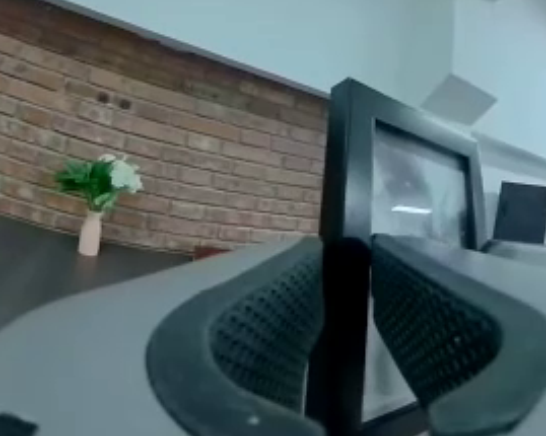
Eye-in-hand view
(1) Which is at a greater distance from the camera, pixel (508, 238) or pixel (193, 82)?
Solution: pixel (508, 238)
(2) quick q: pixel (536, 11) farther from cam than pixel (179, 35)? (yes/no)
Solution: yes
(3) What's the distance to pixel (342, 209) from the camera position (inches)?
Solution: about 4.6 inches
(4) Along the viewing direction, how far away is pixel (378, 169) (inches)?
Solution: about 4.8 inches
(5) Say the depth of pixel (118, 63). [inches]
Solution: about 35.5 inches
